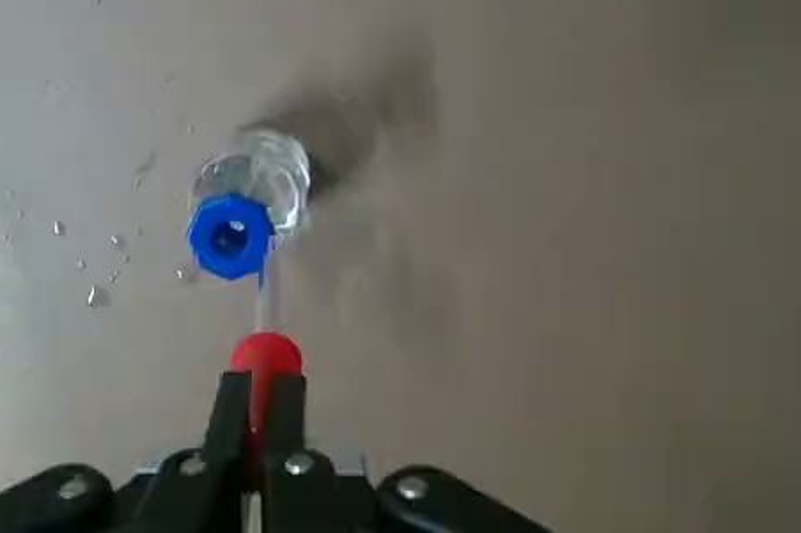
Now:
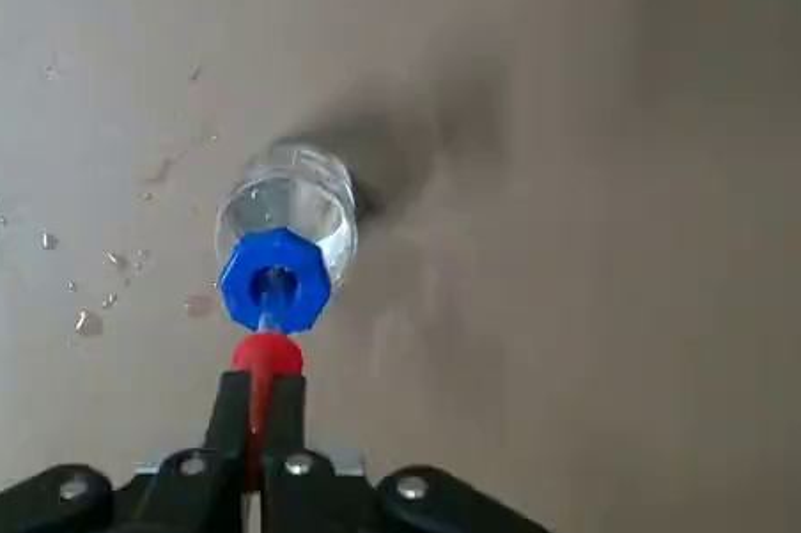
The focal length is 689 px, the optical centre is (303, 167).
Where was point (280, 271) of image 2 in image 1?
[234, 227]
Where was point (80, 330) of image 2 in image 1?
[91, 303]
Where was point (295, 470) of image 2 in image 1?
on the gripper
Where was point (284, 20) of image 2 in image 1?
[238, 26]
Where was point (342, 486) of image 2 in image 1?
on the gripper
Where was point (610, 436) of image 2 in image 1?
[555, 366]
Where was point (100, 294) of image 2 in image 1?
[106, 270]
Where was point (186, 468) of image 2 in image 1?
on the gripper
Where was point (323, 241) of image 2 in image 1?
[271, 203]
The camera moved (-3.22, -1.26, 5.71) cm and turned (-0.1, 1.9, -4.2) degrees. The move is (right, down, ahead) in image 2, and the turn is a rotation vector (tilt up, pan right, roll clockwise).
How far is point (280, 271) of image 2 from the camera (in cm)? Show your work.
Match in image 1: (234, 227)
Lens distortion: small
Corrected for the turn = (234, 227) rotated by (0.1, -1.9, 4.2) degrees = (207, 220)
Disparity in x = 207 − 280 = -73 px
Pixels from centre = 207 − 303 = -96 px
Depth = (focal length × move right − pixels from centre × move ahead) / disparity = (689 × (-3.22) − (-96) × 5.71) / (-73) = (-2218.58 − (-548.16)) / (-73) = -1670.42 / (-73) = 22.9 cm
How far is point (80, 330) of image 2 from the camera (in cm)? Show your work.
Match in image 1: (91, 303)
Lens distortion: small
Corrected for the turn = (91, 303) rotated by (0.1, -1.9, 4.2) degrees = (56, 286)
Disparity in y = 286 − 330 = -44 px
Pixels from centre = 286 − 167 = 119 px
Depth = (focal length × move down − pixels from centre × move ahead) / disparity = (689 × (-1.26) − 119 × 5.71) / (-44) = (-868.14 − 679.49) / (-44) = -1547.63 / (-44) = 35.2 cm
